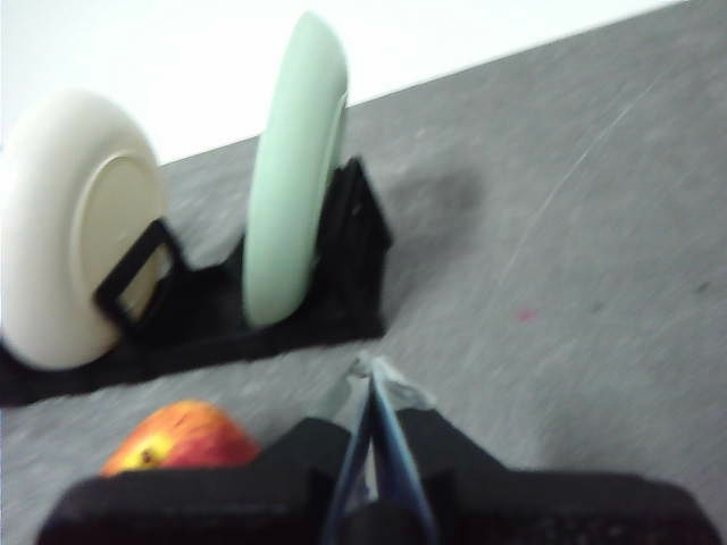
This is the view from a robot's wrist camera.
**Estimate the distance between the camera and the apple. Report lengths in centimeters.**
~22.2 centimeters

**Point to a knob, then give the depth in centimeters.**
not found

